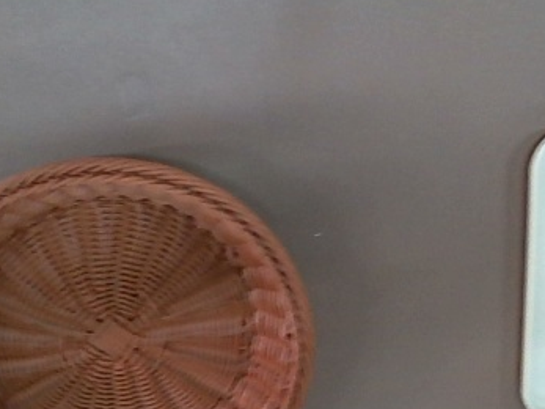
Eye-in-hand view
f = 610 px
**Can you measure the spot at (424, 202) to the spot at (377, 304)?
Options: 7.1 inches | 3.7 inches**
3.7 inches

**What's the depth to the spot at (173, 217)?
Options: 18.1 inches | 11.0 inches**
18.1 inches

**Distance of the spot at (253, 241) relative to the spot at (493, 106)?
Options: 8.9 inches | 4.2 inches**
8.9 inches

